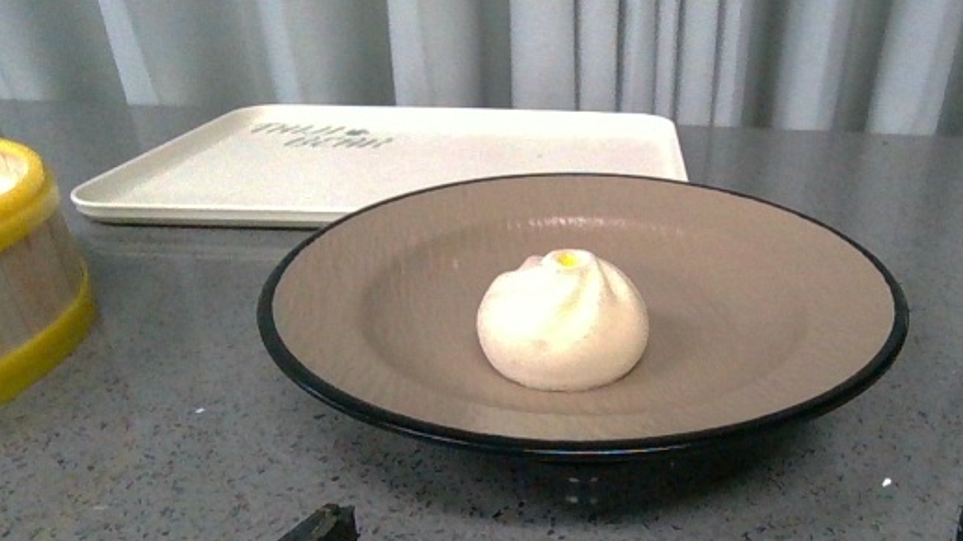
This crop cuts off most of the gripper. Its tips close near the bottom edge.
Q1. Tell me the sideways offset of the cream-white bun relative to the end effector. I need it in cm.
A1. left: 1.4 centimeters

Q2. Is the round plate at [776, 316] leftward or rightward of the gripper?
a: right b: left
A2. a

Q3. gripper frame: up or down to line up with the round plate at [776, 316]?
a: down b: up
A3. a

